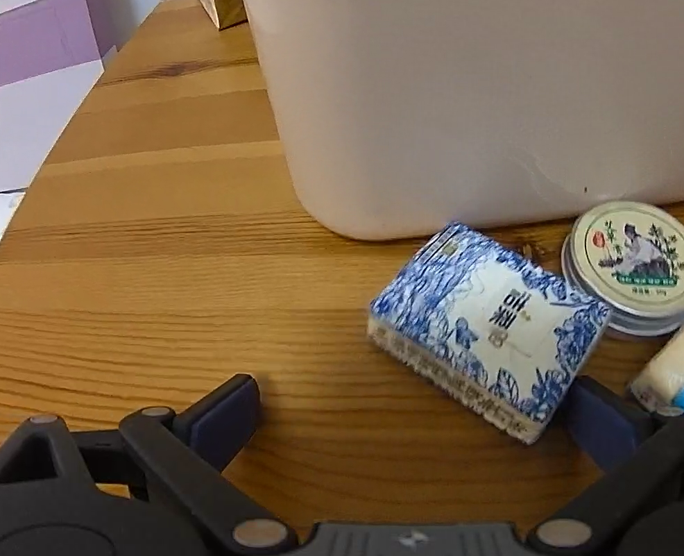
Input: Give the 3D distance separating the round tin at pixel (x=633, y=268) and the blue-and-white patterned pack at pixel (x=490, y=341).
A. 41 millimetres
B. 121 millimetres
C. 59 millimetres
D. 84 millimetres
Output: C
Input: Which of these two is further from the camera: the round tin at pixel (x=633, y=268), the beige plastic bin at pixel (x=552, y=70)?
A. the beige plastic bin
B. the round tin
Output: B
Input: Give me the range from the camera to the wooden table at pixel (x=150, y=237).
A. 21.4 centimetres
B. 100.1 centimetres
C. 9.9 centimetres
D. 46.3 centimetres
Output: A
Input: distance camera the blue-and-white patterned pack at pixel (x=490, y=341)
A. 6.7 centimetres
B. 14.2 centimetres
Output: B
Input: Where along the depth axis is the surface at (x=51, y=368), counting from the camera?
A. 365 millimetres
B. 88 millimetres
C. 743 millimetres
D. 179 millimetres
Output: D
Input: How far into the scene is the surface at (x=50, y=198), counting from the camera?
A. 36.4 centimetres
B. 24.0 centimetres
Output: B
